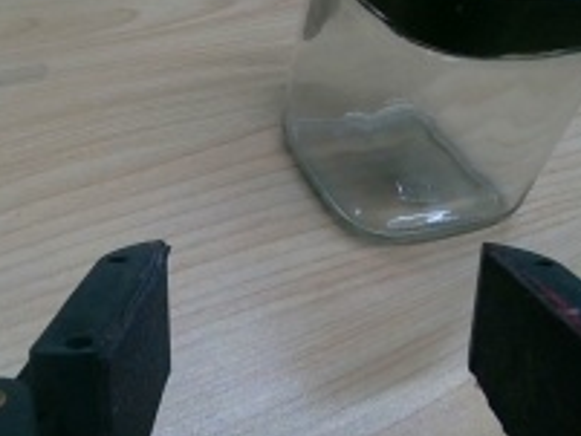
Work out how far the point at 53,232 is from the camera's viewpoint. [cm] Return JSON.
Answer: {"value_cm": 17.5}
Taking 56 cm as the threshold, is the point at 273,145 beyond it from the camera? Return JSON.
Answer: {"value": false}
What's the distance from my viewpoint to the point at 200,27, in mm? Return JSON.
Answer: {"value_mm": 277}
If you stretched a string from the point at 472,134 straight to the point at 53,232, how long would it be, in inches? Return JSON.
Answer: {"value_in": 4.9}
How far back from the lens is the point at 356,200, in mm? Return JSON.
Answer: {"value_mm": 205}
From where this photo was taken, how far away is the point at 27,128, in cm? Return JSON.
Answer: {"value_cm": 20.6}
